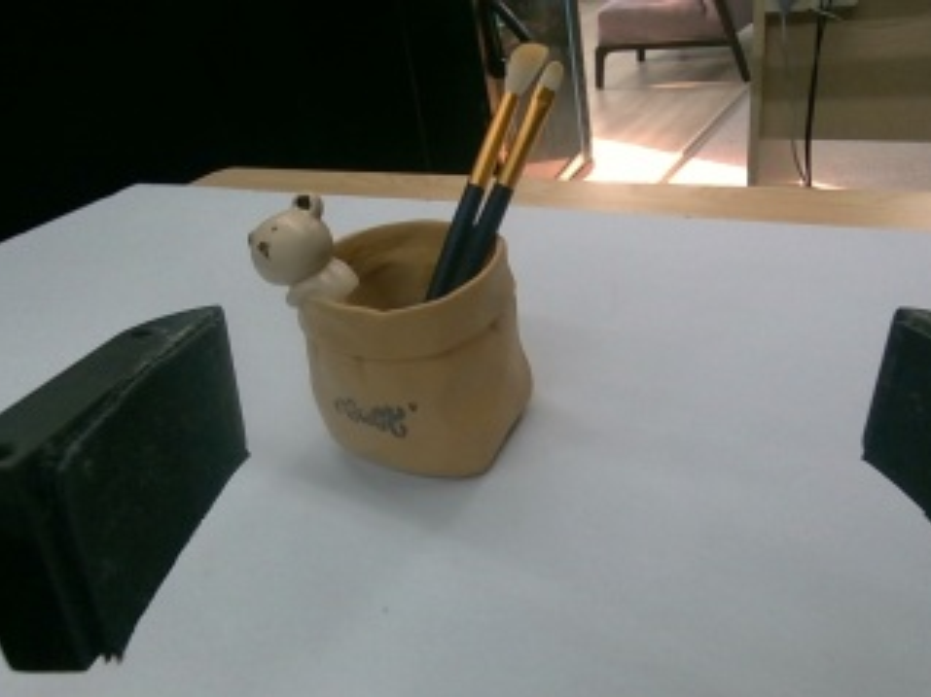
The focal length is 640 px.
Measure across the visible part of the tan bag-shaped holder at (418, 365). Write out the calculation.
Physical span ~ 9.9 cm
Opposite edges: (392, 227), (439, 473)
Span in pixels = sqrt((439 - 392)**2 + (473 - 227)**2) = 250 px
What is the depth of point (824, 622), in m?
0.168
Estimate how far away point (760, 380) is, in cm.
25.3
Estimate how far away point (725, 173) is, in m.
2.133
